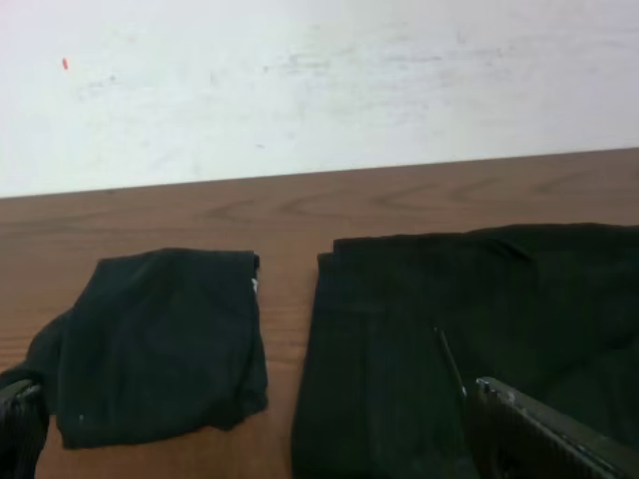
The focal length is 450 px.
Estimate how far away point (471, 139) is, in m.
0.590
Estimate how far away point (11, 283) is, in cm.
42.8
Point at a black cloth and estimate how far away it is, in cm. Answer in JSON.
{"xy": [146, 362], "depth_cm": 29.3}
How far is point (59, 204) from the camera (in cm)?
57.3
